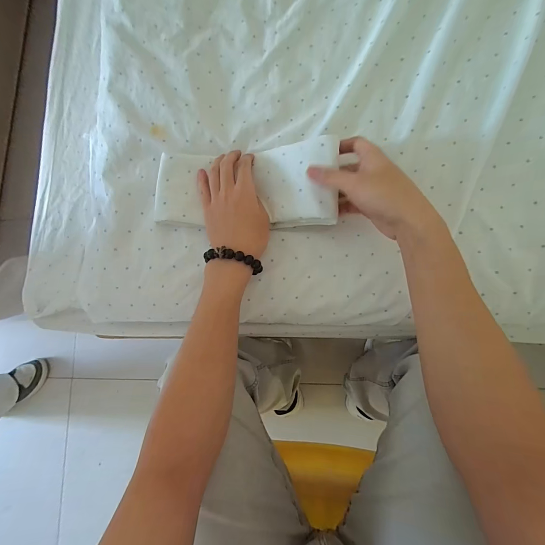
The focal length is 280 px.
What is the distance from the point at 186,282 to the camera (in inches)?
15.62

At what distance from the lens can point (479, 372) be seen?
251 millimetres

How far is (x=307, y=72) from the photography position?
16.07 inches

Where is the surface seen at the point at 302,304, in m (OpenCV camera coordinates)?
(0.041, 0.044, 0.388)

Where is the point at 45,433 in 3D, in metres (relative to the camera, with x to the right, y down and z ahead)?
(-1.070, 0.759, 1.323)

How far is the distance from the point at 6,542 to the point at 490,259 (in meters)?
2.063

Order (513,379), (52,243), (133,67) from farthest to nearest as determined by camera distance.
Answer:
(52,243)
(133,67)
(513,379)

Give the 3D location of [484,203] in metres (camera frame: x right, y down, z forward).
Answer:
(0.271, -0.088, 0.360)

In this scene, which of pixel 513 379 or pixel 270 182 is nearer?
pixel 513 379

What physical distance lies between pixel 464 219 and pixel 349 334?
0.727 ft

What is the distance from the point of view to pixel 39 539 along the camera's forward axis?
1.296 metres

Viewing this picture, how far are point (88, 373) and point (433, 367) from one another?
1.201 meters

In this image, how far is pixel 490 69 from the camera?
0.368 meters

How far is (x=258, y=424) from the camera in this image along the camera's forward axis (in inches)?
16.49

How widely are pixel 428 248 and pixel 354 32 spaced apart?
35.2 centimetres

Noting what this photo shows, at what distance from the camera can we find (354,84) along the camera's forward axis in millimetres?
402

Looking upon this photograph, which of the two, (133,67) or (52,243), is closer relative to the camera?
(133,67)

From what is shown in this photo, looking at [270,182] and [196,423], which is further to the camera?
[270,182]

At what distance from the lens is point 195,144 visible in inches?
16.26

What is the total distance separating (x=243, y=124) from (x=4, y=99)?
1301mm

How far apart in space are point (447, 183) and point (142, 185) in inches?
16.70

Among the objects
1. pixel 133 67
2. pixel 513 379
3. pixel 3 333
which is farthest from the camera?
pixel 3 333

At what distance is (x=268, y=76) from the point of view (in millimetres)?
414
